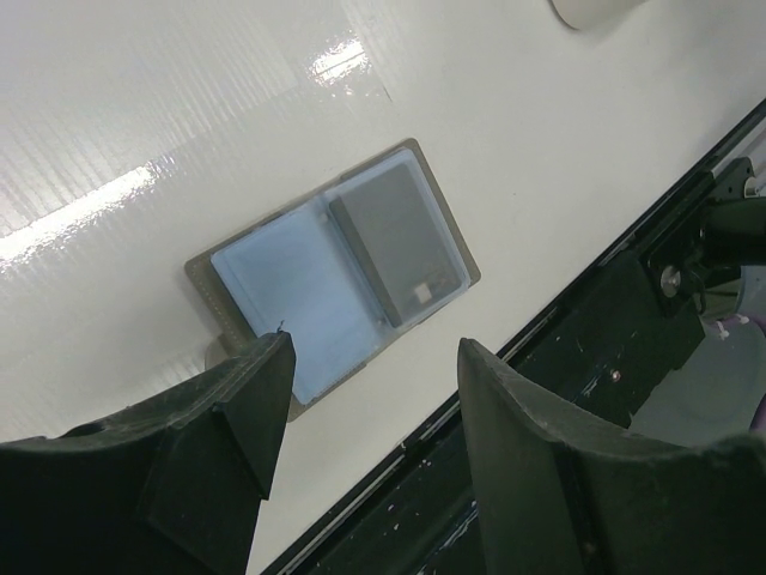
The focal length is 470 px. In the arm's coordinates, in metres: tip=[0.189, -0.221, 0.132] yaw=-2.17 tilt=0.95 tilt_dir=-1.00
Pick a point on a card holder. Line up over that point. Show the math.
Card holder: pixel (298, 288)
Where the gripper would land: (280, 313)
Offset right in the image ≈ 0.010 m
Offset up in the image ≈ 0.013 m
Image right, in the arm's axes = (cos(yaw), sin(yaw)) = (cos(-2.17), sin(-2.17)) = (-0.564, -0.826)
Image up, in the arm's axes = (-sin(yaw), cos(yaw)) = (0.826, -0.564)
Move = offset right × image right + offset up × image up = 0.010 × (-0.564, -0.826) + 0.013 × (0.826, -0.564) = (0.005, -0.016) m
Target = tip + move = (0.189, -0.221) + (0.005, -0.016) = (0.194, -0.237) m
Distance to move = √(0.005² + (-0.016)²) = 0.017 m
Lined up to begin with (within 0.02 m)? 0.017 < 0.02, so yes
